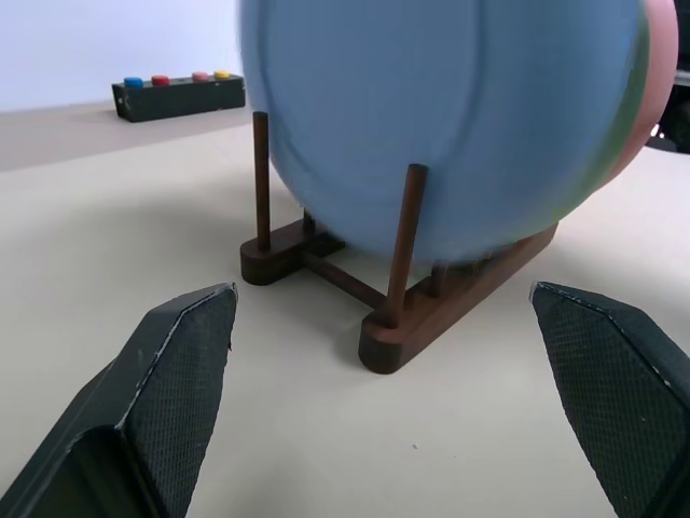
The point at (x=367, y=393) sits 19.0 cm from the camera.
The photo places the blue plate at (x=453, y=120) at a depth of 15.6 cm.
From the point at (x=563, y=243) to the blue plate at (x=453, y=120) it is 22.0 cm.
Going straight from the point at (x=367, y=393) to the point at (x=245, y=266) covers 10.7 cm.
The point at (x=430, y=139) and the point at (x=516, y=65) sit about 3.9 cm from each other.
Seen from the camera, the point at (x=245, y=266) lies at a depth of 25.1 cm.
